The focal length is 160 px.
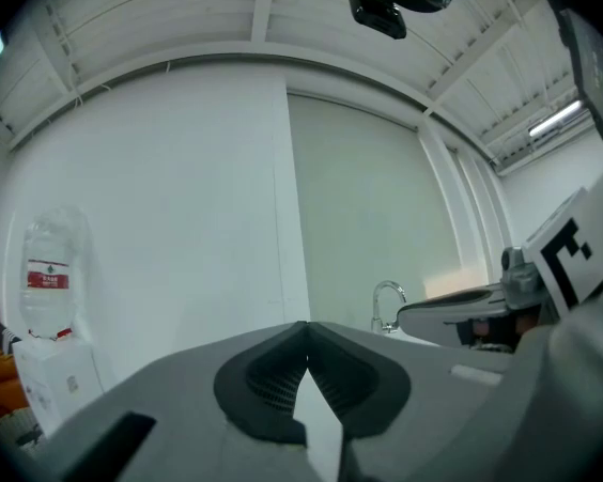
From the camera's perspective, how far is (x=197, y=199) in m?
0.567

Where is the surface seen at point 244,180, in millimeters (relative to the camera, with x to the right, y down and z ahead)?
(-239, -255, 636)

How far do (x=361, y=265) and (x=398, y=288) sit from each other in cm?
33.7

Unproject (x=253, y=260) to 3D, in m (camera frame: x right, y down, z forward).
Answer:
(-0.169, 0.068, 0.560)

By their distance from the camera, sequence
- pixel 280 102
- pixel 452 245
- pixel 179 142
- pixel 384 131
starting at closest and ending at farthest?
pixel 179 142 → pixel 280 102 → pixel 452 245 → pixel 384 131

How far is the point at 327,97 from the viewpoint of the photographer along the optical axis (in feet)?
3.719

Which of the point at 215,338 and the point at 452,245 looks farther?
the point at 452,245

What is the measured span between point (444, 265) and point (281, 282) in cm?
125.5

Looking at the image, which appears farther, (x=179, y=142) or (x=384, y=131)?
(x=384, y=131)

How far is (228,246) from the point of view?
55.1 centimetres

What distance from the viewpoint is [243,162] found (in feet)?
2.152

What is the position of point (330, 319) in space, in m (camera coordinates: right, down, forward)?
(0.136, 0.366, 0.701)

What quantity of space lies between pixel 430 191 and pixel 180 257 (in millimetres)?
1797

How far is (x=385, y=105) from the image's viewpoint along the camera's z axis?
1193mm

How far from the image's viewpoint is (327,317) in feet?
2.296

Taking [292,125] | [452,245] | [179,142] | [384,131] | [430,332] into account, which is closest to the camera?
[430,332]

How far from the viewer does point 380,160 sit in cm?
110.1

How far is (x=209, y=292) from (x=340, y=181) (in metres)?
0.893

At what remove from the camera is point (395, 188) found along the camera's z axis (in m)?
1.055

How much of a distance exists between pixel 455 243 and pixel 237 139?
71.66 inches

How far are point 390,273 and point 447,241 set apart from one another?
2.536ft

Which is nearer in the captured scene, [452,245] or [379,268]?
[379,268]

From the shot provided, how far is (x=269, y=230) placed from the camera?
0.604 m
